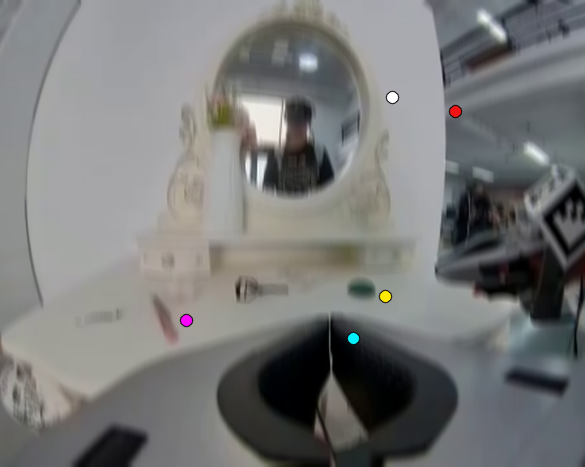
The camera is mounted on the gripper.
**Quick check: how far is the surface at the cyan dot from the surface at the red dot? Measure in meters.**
About 3.622 m.

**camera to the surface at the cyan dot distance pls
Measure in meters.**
About 0.065 m.

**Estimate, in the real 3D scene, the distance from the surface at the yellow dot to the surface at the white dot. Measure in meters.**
About 0.648 m.

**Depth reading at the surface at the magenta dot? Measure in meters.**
About 0.275 m.

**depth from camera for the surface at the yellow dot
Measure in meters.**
About 0.353 m.

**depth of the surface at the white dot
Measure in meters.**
About 0.534 m.

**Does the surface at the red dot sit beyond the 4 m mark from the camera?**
No.

